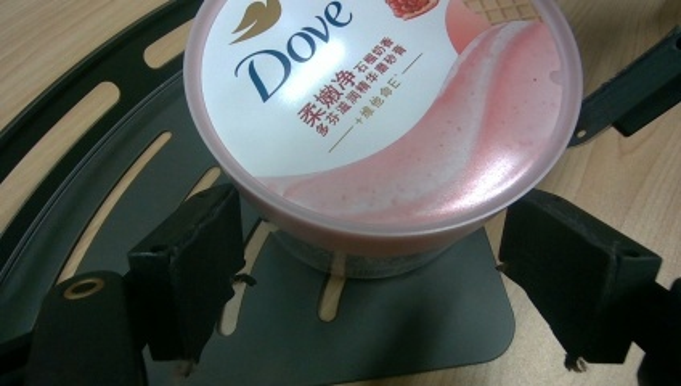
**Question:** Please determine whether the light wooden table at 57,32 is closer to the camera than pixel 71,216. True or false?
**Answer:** false

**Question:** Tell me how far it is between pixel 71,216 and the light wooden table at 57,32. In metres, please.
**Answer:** ~0.159 metres

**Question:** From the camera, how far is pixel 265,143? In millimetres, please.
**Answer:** 71 millimetres.

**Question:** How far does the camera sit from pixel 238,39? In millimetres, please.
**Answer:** Roughly 79 millimetres.

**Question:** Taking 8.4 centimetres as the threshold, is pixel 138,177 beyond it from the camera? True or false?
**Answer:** true

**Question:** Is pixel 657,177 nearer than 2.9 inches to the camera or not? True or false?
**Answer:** false

